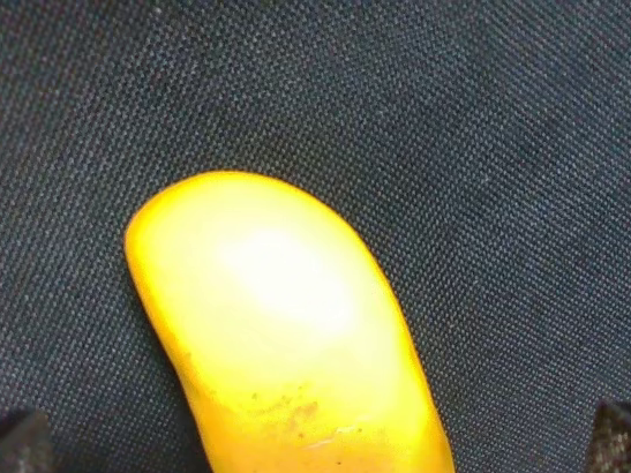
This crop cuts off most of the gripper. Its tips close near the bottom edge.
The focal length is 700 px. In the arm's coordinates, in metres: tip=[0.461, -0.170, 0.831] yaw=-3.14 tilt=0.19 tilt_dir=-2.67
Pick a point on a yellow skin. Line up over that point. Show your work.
Yellow skin: at (270, 305)
Spot straight below the gripper: (277, 361)
Error right in the image ≈ -0.002 m
Error up in the image ≈ 0.012 m
Image right, in the arm's axes = (cos(yaw), sin(yaw)) = (cos(-3.14), sin(-3.14)) = (-1.000, -0.002)
Image up, in the arm's axes = (-sin(yaw), cos(yaw)) = (0.002, -1.000)
Move = error right × image right + error up × image up = -0.002 × (-1.000, -0.002) + 0.012 × (0.002, -1.000) = (0.002, -0.012) m
Target = tip + move = (0.461, -0.170) + (0.002, -0.012) = (0.463, -0.182) m
Length of the move = √(0.002² + (-0.012)²) = 0.012 m
Already lined up (within 0.02 m)? 0.012 < 0.02, so yes
